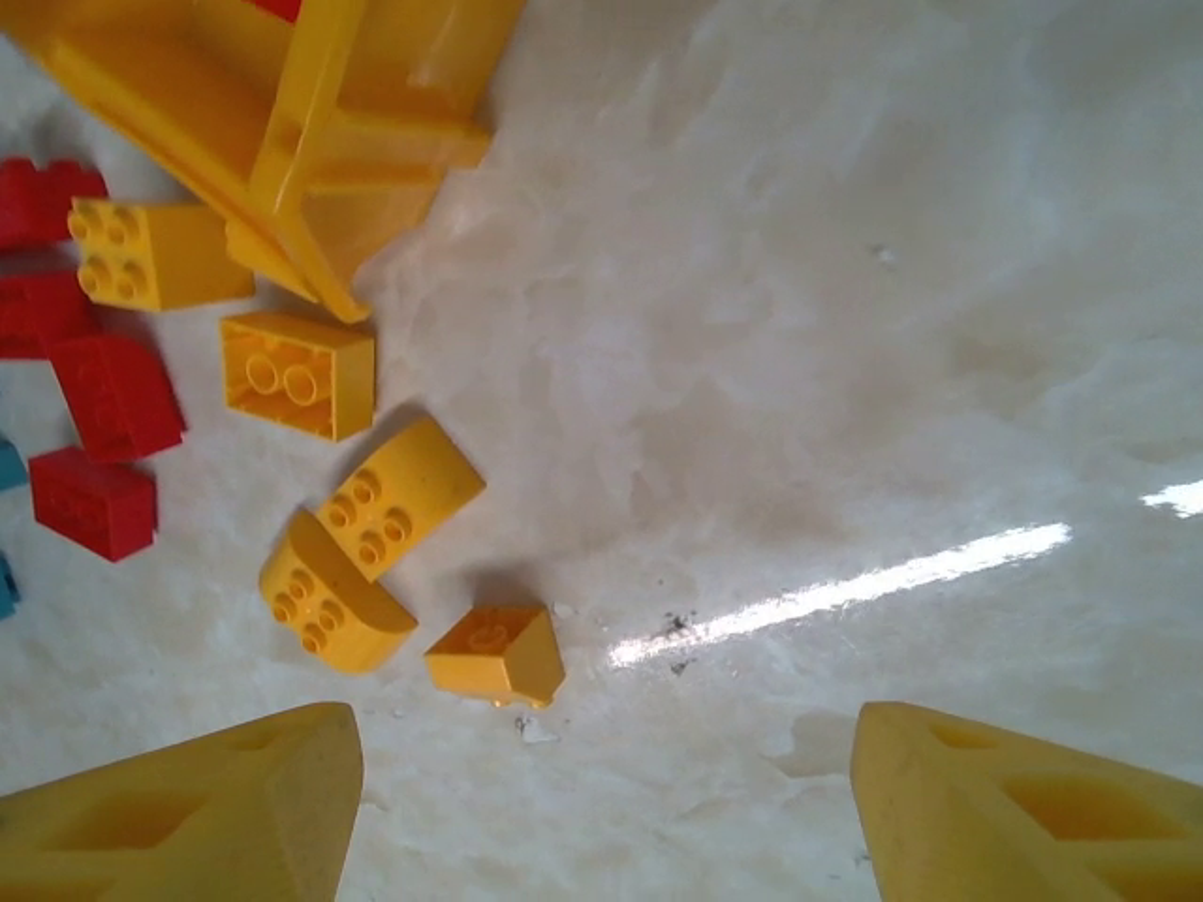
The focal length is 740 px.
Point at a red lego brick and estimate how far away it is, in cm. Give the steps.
Pixel: (102, 506)
Edges: (30, 478), (154, 527)
Apparent size = sqrt((154 - 30)^2 + (527 - 478)^2) = 133 px
Real size ≈ 5.4 cm
Depth = focal length * real size / apparent size = 740 * 5.4 / 133 = 30.0 cm
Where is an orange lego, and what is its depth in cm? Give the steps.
Pixel: (344, 619)
Edges: (277, 550), (384, 659)
Apparent size = sqrt((384 - 277)^2 + (659 - 550)^2) = 153 px
Real size ≈ 5.7 cm
Depth = focal length * real size / apparent size = 740 * 5.7 / 153 = 27.6 cm
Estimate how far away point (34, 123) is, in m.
0.274
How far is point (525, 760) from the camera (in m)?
0.287
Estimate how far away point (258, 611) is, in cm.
31.9
